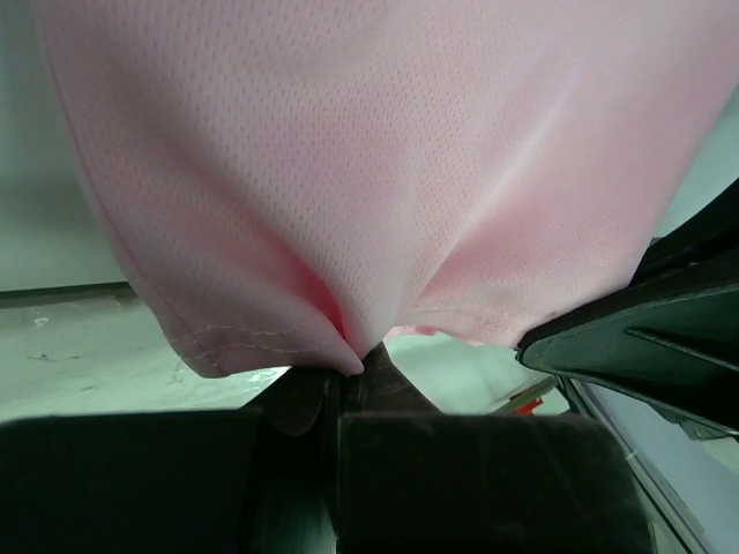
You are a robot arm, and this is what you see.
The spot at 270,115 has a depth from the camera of 2.8 inches.
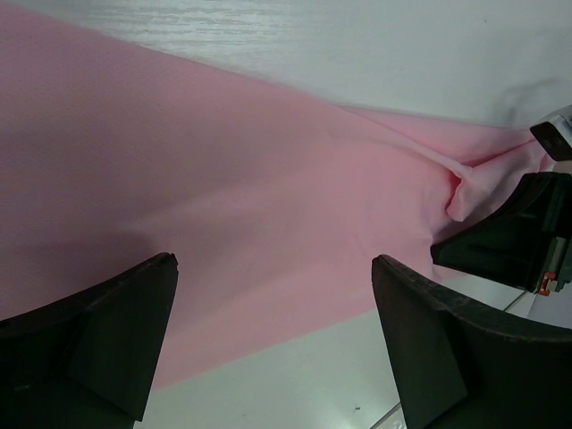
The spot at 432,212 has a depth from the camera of 11.9 inches.
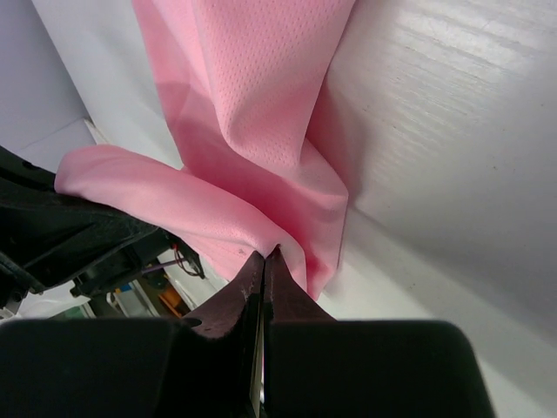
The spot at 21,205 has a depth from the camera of 7.4 inches.
